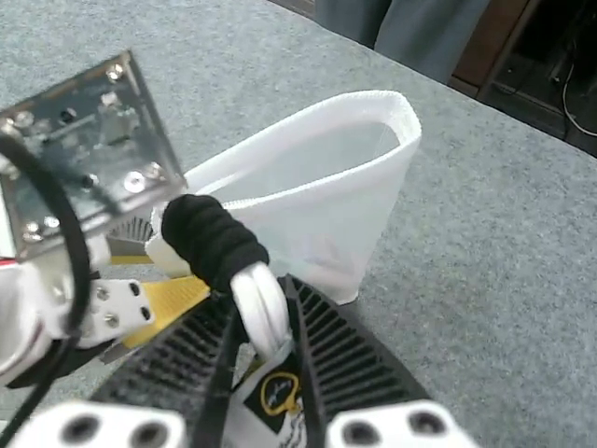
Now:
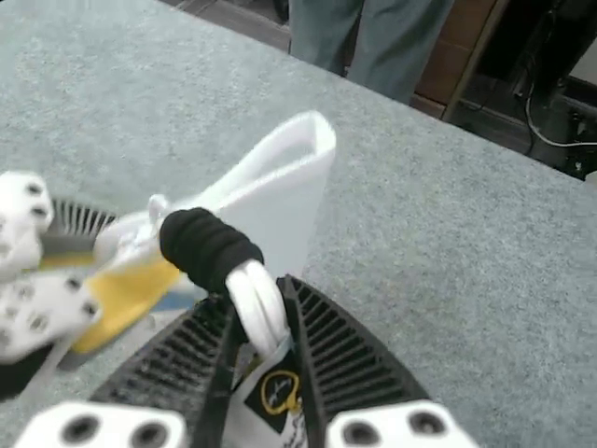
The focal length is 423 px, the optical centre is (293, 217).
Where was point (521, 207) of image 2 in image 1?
[564, 200]
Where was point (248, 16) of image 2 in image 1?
out of view
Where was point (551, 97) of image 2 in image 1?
[591, 84]
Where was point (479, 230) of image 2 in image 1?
[517, 221]
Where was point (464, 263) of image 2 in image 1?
[498, 256]
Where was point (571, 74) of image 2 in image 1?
out of view
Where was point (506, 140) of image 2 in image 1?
[539, 127]
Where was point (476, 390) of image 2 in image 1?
[504, 390]
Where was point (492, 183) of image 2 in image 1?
[533, 172]
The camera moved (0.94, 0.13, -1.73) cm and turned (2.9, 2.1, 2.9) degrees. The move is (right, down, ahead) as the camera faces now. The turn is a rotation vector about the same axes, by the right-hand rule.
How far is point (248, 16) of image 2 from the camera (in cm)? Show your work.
Match in image 1: out of view, so can't triangulate
Depth by eye ≈ 164.5 cm
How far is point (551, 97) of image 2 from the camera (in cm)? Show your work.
Match in image 1: (591, 84)
Lens distortion: small
Corrected for the turn = (591, 84) rotated by (-2.9, -2.1, -2.9) degrees = (558, 96)
Parallax in x = 558 − 551 = 7 px, too small to triangulate
Depth by eye ≈ 139.7 cm
